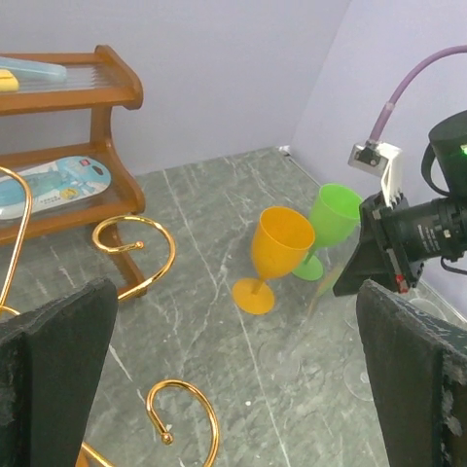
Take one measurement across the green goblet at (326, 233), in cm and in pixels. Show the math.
Physical size: about 18.7 cm
Edge pixels: (307, 280), (347, 187)
Apparent size = sqrt((347 - 307)^2 + (280 - 187)^2) = 101 px
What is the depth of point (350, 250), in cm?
86.9
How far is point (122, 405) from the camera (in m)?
0.520
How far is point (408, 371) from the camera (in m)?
0.099
